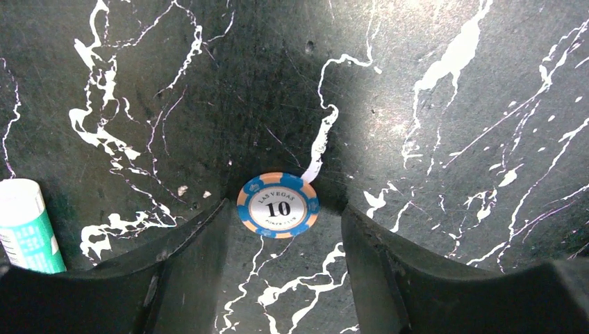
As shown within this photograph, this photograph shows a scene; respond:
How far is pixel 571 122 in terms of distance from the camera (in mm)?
124

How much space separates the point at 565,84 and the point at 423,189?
0.067 m

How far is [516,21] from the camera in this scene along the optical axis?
0.339ft

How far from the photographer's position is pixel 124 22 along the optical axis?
10.5 cm

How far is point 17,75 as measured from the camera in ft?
0.378

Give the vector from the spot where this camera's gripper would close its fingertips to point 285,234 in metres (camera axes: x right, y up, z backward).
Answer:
(0.001, -0.016, -0.007)

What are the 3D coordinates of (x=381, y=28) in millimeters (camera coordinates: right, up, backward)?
(33, 50, -105)

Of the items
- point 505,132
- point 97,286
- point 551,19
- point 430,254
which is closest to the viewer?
point 97,286

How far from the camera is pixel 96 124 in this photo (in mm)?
127

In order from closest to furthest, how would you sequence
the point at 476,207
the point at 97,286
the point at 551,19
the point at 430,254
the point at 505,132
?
the point at 97,286 → the point at 430,254 → the point at 551,19 → the point at 505,132 → the point at 476,207

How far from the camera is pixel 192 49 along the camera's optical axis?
0.110 metres

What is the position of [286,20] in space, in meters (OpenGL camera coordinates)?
(-0.001, 0.052, -0.104)

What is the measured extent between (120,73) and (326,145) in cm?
8.7

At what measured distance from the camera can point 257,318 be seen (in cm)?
20.4

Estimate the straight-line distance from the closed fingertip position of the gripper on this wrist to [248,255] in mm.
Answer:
42

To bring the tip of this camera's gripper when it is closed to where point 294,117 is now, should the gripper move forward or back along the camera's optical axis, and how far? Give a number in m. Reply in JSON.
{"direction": "back", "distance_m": 0.025}

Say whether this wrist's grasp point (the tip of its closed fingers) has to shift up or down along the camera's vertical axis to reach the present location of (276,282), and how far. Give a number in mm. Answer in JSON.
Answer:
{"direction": "down", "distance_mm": 50}

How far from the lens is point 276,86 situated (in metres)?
0.117

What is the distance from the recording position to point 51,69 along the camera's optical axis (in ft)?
0.374

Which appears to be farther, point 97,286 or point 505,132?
point 505,132

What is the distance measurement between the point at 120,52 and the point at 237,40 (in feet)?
0.145

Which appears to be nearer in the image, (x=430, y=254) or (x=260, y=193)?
(x=430, y=254)

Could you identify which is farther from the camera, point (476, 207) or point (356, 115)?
point (476, 207)

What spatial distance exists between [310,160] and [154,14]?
0.267 feet

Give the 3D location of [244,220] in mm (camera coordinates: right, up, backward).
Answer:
(-23, -26, -151)

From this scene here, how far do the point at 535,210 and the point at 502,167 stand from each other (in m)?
0.037

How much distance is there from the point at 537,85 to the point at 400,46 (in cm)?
5.8
